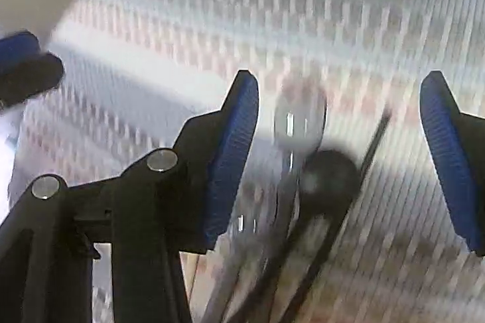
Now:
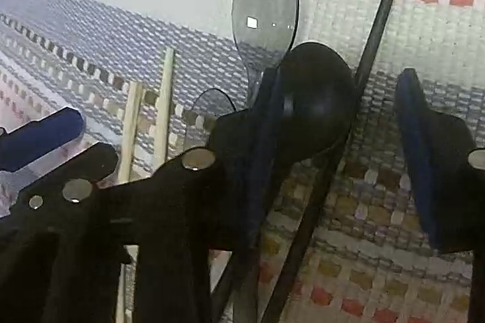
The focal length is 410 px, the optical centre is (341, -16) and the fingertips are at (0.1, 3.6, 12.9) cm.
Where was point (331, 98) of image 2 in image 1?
[344, 180]
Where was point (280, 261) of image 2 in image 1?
[291, 293]
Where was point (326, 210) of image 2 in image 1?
[329, 257]
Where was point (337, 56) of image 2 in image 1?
[347, 157]
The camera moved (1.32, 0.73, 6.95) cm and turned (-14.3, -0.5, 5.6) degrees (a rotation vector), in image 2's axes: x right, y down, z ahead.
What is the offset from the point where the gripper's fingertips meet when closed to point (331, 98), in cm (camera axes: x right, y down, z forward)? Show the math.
Same point in image 1: (344, 180)
Lens distortion: too large to triangulate
Estimated depth ≈ 12.9 cm
Right of the camera = (x - centre x) · depth / focal length = (331 - 341) · 12.9 / 410 = -0.3 cm
Down from the camera = (y - centre y) · depth / focal length = (98 - (-16)) · 12.9 / 410 = 3.6 cm
From the fingertips = (right, down, depth) - fingertips = (-0.3, 3.6, 12.9) - (0.1, 3.6, 12.9) = (-0.4, 0.0, 0.0) cm
Between the fingers? yes
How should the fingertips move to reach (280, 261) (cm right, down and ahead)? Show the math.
Same point in image 1: (291, 293)
Lens distortion: too large to triangulate
Estimated depth ≈ 13.4 cm
Right of the camera ≈ -2.4 cm
Down from the camera ≈ 11.0 cm
From the fingertips = (right, down, depth) - fingertips = (-2.4, 11.0, 13.4) - (0.1, 3.6, 12.9) = (-2.5, 7.4, 0.5) cm
Between the fingers? no
